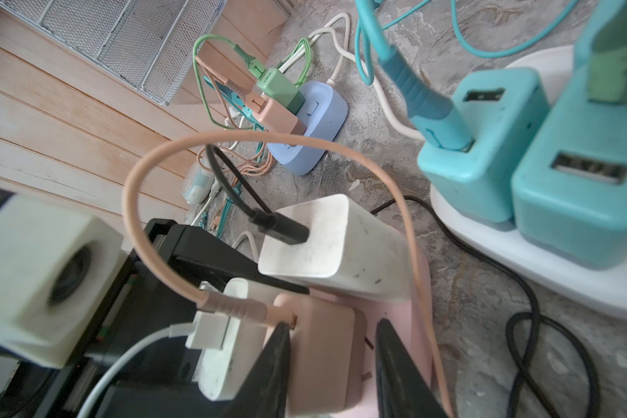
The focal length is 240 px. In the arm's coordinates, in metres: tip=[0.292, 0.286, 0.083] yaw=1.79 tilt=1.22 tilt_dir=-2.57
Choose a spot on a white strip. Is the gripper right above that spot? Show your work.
White strip: pixel (541, 274)
Spot straight below the gripper: (410, 346)
Error right in the image ~ 0.071 m
Error up in the image ~ 0.016 m
Image right, in the arm's axes = (cos(yaw), sin(yaw)) = (cos(1.79), sin(1.79)) = (-0.217, 0.976)
Image up, in the arm's axes = (-sin(yaw), cos(yaw)) = (-0.976, -0.217)
Move = error right * image right + error up * image up = 0.071 * (-0.217, 0.976) + 0.016 * (-0.976, -0.217) = (-0.031, 0.066) m
Goal = tip + move = (0.292, 0.286) + (-0.031, 0.066) = (0.261, 0.352) m
Distance to move = sqrt((-0.031)**2 + 0.066**2) = 0.073 m
Lined up (within 0.02 m)? 0.073 >= 0.02, so no
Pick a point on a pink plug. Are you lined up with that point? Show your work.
Pink plug: pixel (323, 363)
Spot straight below the gripper: (410, 346)
Error right in the image ~ -0.011 m
Error up in the image ~ -0.009 m
Image right, in the arm's axes = (cos(yaw), sin(yaw)) = (cos(1.79), sin(1.79)) = (-0.217, 0.976)
Image up, in the arm's axes = (-sin(yaw), cos(yaw)) = (-0.976, -0.217)
Move = error right * image right + error up * image up = -0.011 * (-0.217, 0.976) + (-0.009) * (-0.976, -0.217) = (0.011, -0.009) m
Goal = tip + move = (0.292, 0.286) + (0.011, -0.009) = (0.303, 0.277) m
Distance to move = sqrt(0.011**2 + (-0.009)**2) = 0.014 m
Lined up (within 0.02 m)? 0.014 < 0.02, so yes
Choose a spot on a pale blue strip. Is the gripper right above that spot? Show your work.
Pale blue strip: pixel (319, 130)
Spot straight below the gripper: (410, 346)
Error right in the image ~ -0.047 m
Error up in the image ~ 0.185 m
Image right, in the arm's axes = (cos(yaw), sin(yaw)) = (cos(1.79), sin(1.79)) = (-0.217, 0.976)
Image up, in the arm's axes = (-sin(yaw), cos(yaw)) = (-0.976, -0.217)
Move = error right * image right + error up * image up = -0.047 * (-0.217, 0.976) + 0.185 * (-0.976, -0.217) = (-0.170, -0.086) m
Goal = tip + move = (0.292, 0.286) + (-0.170, -0.086) = (0.122, 0.200) m
Distance to move = sqrt((-0.170)**2 + (-0.086)**2) = 0.191 m
Lined up (within 0.02 m)? 0.191 >= 0.02, so no
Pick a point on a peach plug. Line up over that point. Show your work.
Peach plug: pixel (276, 115)
Spot straight below the gripper: (410, 346)
Error right in the image ~ -0.064 m
Error up in the image ~ 0.182 m
Image right, in the arm's axes = (cos(yaw), sin(yaw)) = (cos(1.79), sin(1.79)) = (-0.217, 0.976)
Image up, in the arm's axes = (-sin(yaw), cos(yaw)) = (-0.976, -0.217)
Move = error right * image right + error up * image up = -0.064 * (-0.217, 0.976) + 0.182 * (-0.976, -0.217) = (-0.164, -0.102) m
Goal = tip + move = (0.292, 0.286) + (-0.164, -0.102) = (0.128, 0.184) m
Distance to move = sqrt((-0.164)**2 + (-0.102)**2) = 0.193 m
Lined up already (within 0.02 m)? 0.193 >= 0.02, so no
